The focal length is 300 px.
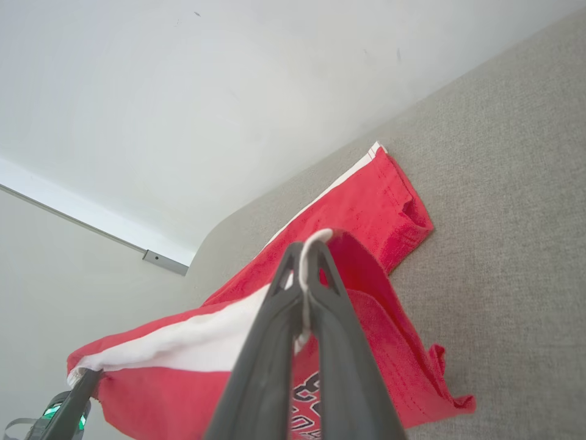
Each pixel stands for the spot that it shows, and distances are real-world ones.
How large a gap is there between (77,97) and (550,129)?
2.807 ft

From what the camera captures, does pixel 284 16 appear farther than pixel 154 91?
No

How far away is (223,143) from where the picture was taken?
680 mm

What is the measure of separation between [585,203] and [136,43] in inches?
26.86

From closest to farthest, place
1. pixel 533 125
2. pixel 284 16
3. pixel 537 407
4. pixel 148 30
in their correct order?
pixel 537 407
pixel 533 125
pixel 284 16
pixel 148 30

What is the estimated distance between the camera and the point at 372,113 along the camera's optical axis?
0.512 meters

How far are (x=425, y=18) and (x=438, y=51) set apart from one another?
0.150 ft

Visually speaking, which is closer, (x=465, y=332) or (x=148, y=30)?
(x=465, y=332)

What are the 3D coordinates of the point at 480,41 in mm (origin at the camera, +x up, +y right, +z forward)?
(234, 246, 384)

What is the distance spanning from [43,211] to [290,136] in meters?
0.873

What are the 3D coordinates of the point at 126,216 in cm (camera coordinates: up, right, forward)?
(1.2, -56.2, 106.2)

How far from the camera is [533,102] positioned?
0.754 ft

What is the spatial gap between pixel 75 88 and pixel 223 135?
1.103 feet

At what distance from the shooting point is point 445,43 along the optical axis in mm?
401

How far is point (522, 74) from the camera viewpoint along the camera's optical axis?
262mm

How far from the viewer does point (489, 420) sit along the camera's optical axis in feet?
0.440

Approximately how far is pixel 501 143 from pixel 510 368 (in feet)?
0.568

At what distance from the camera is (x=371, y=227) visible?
11.09 inches

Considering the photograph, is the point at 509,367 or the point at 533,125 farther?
the point at 533,125

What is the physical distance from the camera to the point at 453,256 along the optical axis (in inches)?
7.97

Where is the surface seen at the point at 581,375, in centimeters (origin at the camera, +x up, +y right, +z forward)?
(-7.0, 13.1, 11.6)

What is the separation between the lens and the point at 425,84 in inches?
17.65

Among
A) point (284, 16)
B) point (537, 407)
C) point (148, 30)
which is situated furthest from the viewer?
point (148, 30)
